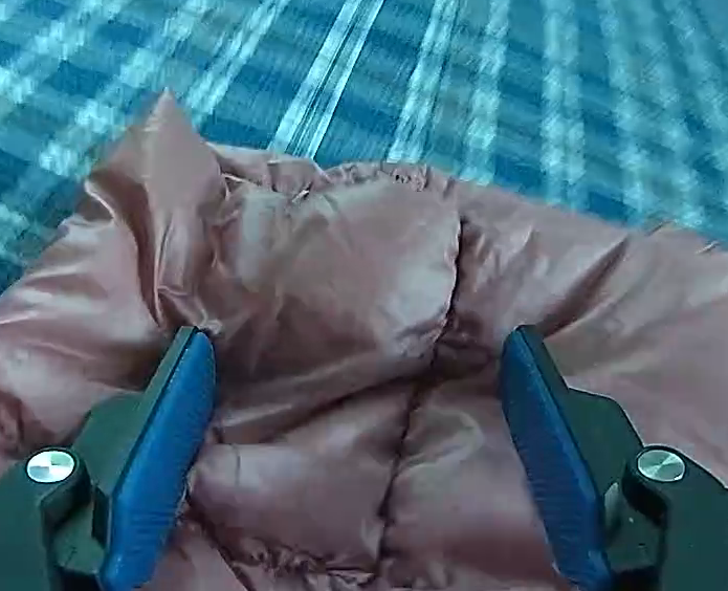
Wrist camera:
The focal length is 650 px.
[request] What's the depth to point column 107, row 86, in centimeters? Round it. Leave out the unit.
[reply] 20
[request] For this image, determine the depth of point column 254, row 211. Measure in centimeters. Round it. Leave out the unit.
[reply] 14
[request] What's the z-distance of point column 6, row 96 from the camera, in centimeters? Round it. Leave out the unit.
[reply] 19
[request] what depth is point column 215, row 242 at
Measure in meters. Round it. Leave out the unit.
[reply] 0.13
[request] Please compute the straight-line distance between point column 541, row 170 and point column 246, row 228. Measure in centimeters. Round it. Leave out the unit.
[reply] 15
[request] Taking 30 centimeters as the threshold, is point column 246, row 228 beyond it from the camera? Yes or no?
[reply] no
